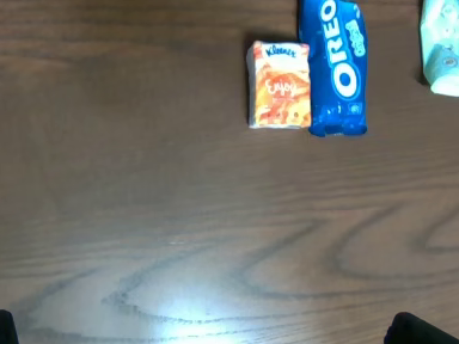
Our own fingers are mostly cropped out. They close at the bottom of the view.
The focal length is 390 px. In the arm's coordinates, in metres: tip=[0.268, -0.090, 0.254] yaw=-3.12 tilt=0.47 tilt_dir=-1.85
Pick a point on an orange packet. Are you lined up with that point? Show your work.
Orange packet: pixel (276, 60)
Going straight down, the gripper lands at: (153, 229)
Offset right in the picture ≈ 0.103 m
Offset up in the picture ≈ 0.151 m
Picture right, in the arm's axes = (cos(yaw), sin(yaw)) = (cos(-3.12), sin(-3.12)) = (-1.000, -0.022)
Picture up, in the arm's axes = (-sin(yaw), cos(yaw)) = (0.022, -1.000)
Move = offset right × picture right + offset up × picture up = 0.103 × (-1.000, -0.022) + 0.151 × (0.022, -1.000) = (-0.100, -0.153) m
Goal = tip + move = (0.268, -0.090) + (-0.100, -0.153) = (0.168, -0.243) m
Distance to move = √((-0.100)² + (-0.153)²) = 0.183 m
Lined up (within 0.02 m)? 0.183 ≥ 0.02, so no
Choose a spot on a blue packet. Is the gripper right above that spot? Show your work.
Blue packet: pixel (332, 28)
Going straight down, the gripper lands at: (153, 229)
Offset right in the picture ≈ 0.153 m
Offset up in the picture ≈ 0.181 m
Picture right, in the arm's axes = (cos(yaw), sin(yaw)) = (cos(-3.12), sin(-3.12)) = (-1.000, -0.022)
Picture up, in the arm's axes = (-sin(yaw), cos(yaw)) = (0.022, -1.000)
Move = offset right × picture right + offset up × picture up = 0.153 × (-1.000, -0.022) + 0.181 × (0.022, -1.000) = (-0.149, -0.184) m
Goal = tip + move = (0.268, -0.090) + (-0.149, -0.184) = (0.119, -0.274) m
Distance to move = √((-0.149)² + (-0.184)²) = 0.237 m
Lined up (within 0.02 m)? 0.237 ≥ 0.02, so no
